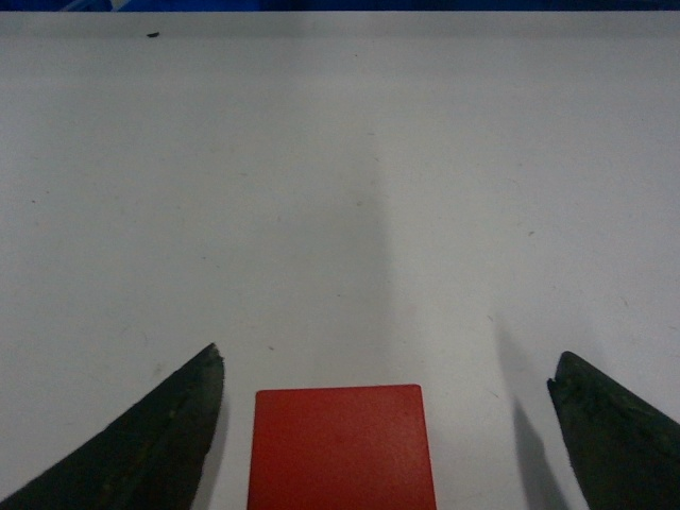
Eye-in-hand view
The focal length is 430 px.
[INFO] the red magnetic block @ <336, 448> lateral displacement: 12 mm to the left
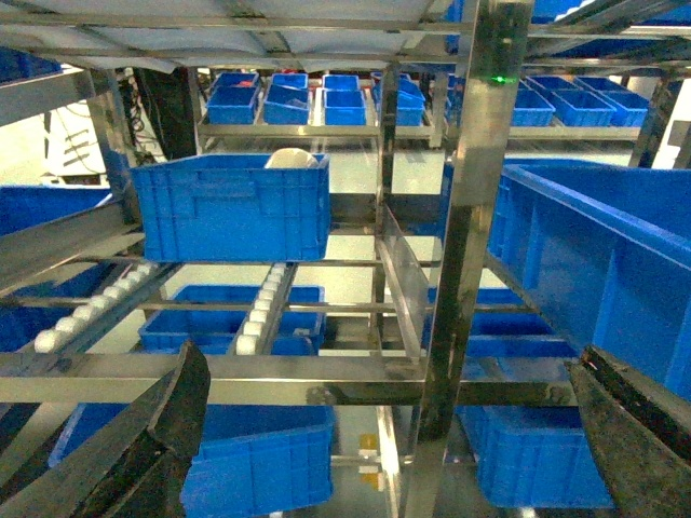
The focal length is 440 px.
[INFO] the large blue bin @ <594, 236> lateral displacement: 237 mm to the right
